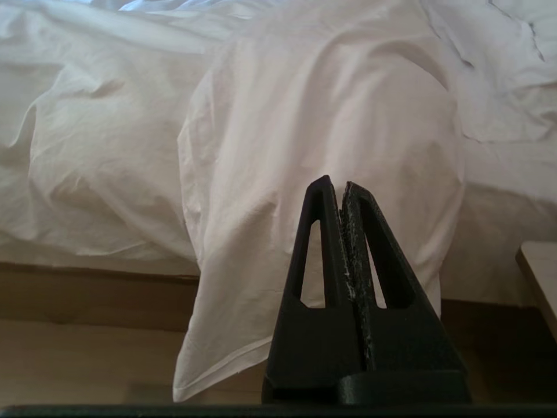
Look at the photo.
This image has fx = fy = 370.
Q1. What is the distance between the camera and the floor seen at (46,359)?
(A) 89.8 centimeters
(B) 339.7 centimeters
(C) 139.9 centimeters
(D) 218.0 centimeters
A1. A

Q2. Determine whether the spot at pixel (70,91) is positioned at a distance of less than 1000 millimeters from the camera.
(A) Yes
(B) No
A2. A

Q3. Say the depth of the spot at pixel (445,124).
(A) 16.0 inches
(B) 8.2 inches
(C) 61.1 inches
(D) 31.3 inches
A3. A

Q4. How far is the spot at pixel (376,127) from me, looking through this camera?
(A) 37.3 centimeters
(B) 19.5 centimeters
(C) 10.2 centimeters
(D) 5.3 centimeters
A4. A

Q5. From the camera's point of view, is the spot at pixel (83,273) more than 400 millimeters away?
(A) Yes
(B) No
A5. A

